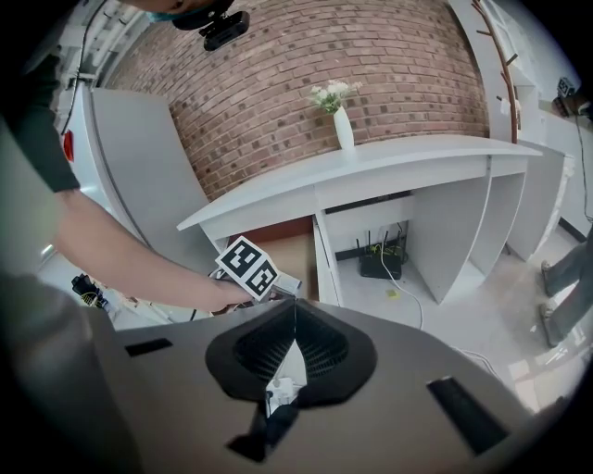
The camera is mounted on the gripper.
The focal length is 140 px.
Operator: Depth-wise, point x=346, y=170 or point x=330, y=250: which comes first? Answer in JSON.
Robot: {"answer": "point x=346, y=170"}
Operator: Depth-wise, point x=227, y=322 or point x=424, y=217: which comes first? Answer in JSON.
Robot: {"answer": "point x=227, y=322"}
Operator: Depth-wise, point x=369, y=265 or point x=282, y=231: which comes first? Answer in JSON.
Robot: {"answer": "point x=282, y=231"}
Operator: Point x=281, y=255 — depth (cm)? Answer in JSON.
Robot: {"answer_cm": 44.4}
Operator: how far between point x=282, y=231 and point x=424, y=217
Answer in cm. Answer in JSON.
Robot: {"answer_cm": 75.5}
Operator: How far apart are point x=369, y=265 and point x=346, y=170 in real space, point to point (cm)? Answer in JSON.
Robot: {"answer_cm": 85.5}
